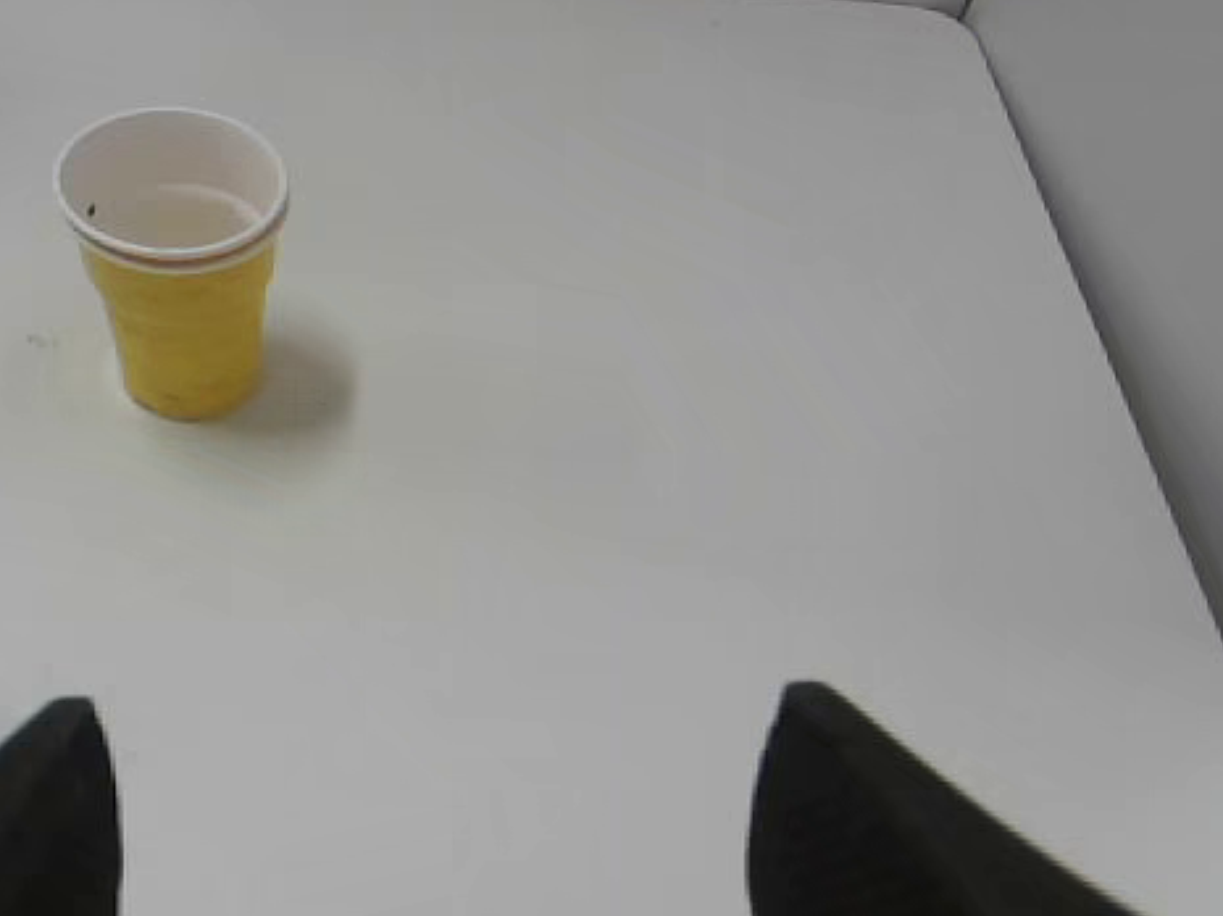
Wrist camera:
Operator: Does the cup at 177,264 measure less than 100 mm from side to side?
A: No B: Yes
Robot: B: Yes
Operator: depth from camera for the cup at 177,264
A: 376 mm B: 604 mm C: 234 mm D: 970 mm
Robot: A: 376 mm
